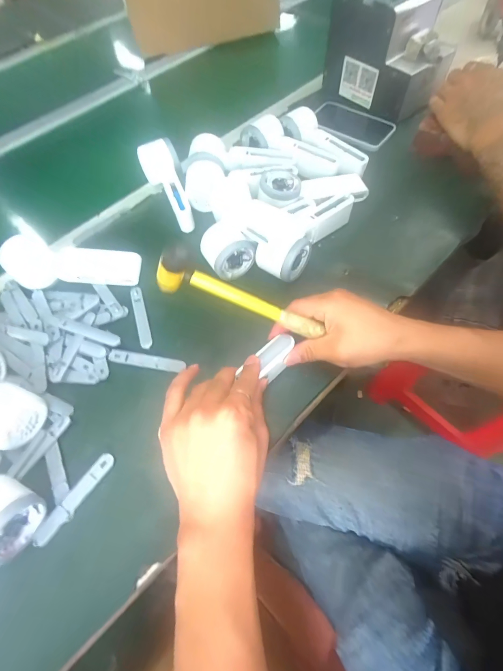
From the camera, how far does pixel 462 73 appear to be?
0.48 metres

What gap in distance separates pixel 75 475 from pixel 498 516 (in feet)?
1.52

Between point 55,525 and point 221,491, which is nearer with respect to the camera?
point 221,491

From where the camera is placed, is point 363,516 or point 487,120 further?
point 487,120

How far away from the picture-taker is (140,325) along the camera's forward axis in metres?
0.41

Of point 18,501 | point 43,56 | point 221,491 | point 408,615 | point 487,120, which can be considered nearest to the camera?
point 221,491

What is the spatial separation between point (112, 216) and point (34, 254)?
140 mm

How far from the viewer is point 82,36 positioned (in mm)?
869

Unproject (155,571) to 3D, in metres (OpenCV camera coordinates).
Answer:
(-0.087, 0.213, 0.293)

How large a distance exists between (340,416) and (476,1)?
46.99 inches

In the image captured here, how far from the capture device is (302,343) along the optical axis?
1.132ft

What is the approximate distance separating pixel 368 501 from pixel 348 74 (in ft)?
2.30

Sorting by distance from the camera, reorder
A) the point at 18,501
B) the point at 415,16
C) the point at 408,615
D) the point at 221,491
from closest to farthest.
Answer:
the point at 221,491 < the point at 18,501 < the point at 408,615 < the point at 415,16

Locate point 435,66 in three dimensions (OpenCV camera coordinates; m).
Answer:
(0.305, -0.446, 0.538)

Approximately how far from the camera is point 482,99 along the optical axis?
0.45 m

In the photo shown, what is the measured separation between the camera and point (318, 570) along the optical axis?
415 millimetres

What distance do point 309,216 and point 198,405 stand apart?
11.64 inches

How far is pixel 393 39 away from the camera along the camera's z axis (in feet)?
1.74

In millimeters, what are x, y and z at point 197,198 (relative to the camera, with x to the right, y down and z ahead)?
(-80, -203, 480)

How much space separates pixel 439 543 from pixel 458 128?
0.56m

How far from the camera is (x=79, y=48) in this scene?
34.34 inches

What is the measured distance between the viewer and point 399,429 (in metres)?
1.01

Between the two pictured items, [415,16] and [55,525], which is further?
[415,16]
